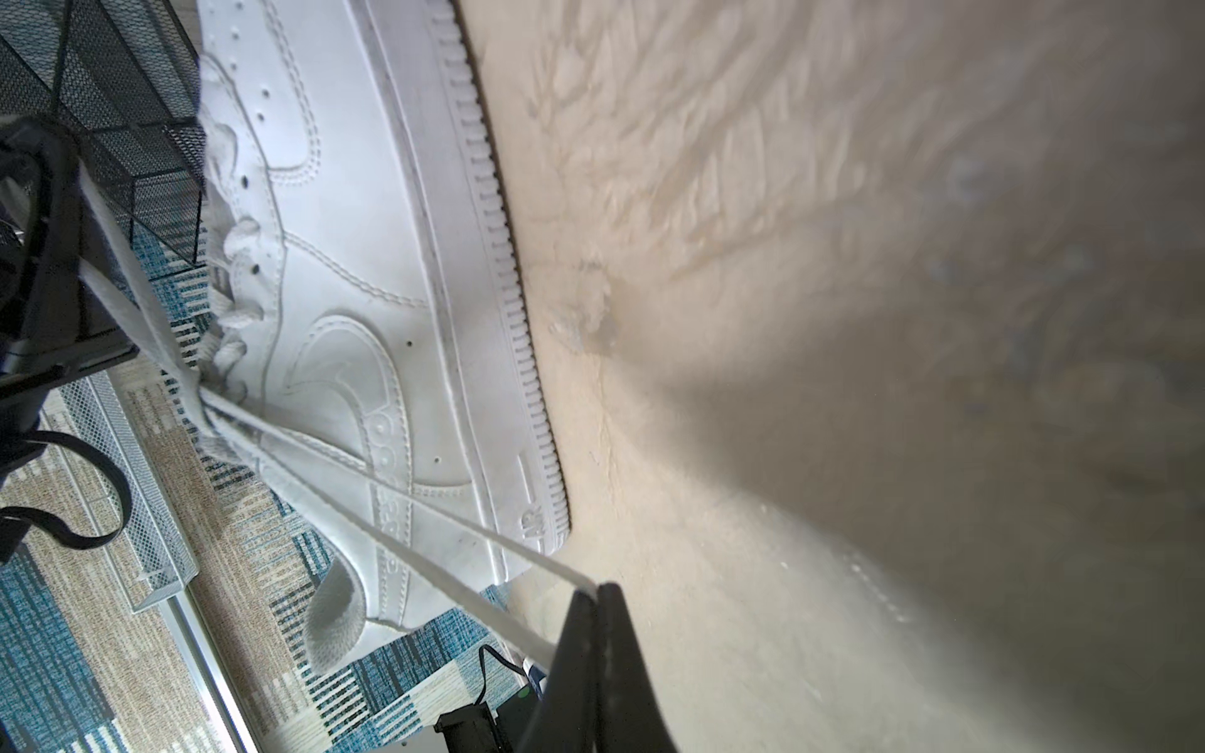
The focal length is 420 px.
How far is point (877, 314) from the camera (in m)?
0.057
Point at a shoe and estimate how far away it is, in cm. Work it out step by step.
Location: (366, 346)
Opposite edges: (199, 350), (518, 282)
Apparent size = √((518 − 199)² + (350 − 282)²) = 326 px
Actual size ≈ 10.5 cm
Depth = focal length × actual size / apparent size = 420 × 10.5 / 326 = 13.5 cm
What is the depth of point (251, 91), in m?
0.120
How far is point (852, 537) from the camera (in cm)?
7.3
